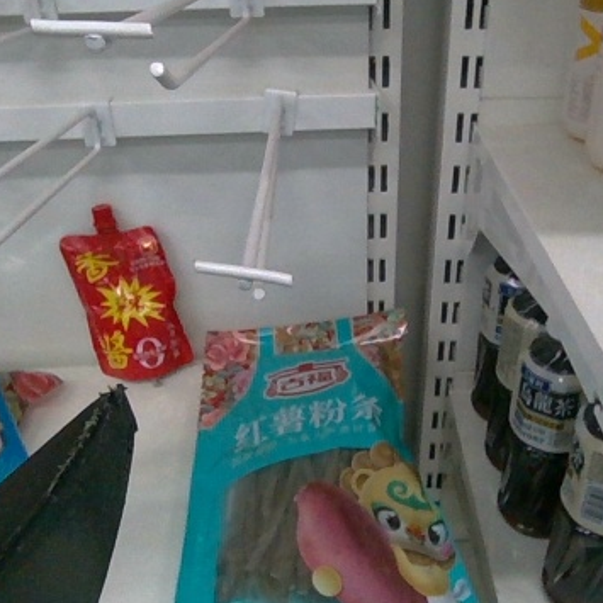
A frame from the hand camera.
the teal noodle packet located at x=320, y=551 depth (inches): 17.5
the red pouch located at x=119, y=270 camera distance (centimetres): 62.5
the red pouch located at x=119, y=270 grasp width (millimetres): 85
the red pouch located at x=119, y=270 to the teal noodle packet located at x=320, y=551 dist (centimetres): 32.0
